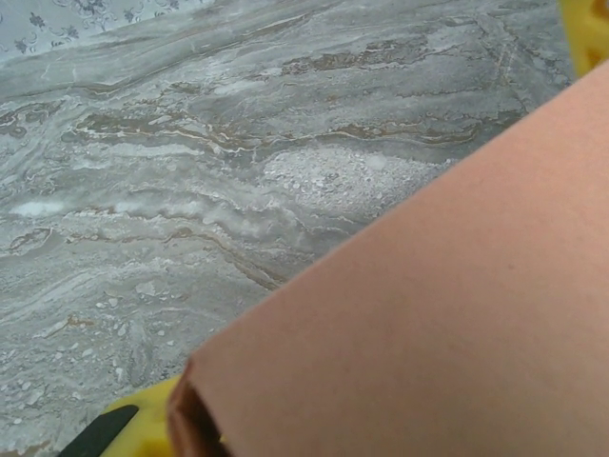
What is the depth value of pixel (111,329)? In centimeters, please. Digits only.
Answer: 16
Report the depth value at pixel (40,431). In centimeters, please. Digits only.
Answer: 14
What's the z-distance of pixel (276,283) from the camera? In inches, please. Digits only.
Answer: 7
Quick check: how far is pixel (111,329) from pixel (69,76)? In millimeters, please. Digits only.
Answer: 275
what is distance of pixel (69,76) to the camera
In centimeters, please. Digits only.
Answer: 33
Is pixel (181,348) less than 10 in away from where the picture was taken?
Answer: yes
